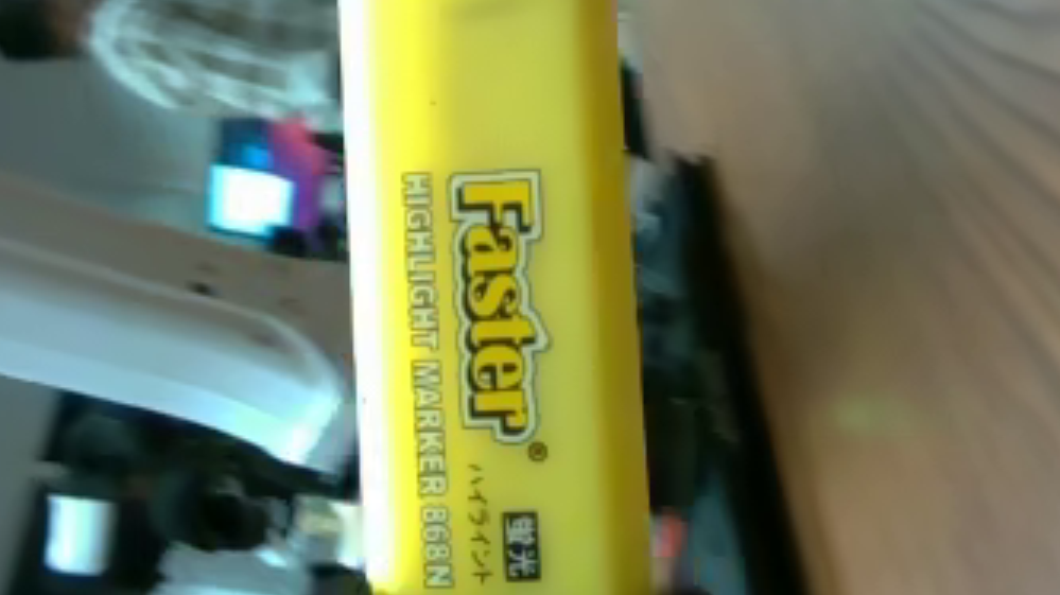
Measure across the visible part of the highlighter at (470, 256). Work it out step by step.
Physical size ≈ 2.3 cm
Edge pixels: (350, 264), (627, 247)
Size in pixels = √((627 − 350)² + (264 − 247)²) = 278 px
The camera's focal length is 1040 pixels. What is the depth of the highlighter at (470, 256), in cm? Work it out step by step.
Depth = focal length × physical size ÷ size in pixels = 1040 × 2.3 ÷ 278 = 8.6 cm
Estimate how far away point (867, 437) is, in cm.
34.8
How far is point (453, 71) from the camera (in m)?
0.085
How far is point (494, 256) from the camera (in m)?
0.085
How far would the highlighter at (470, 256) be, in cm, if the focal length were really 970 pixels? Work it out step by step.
Depth = focal length × physical size ÷ size in pixels = 970 × 2.3 ÷ 278 = 8.0 cm
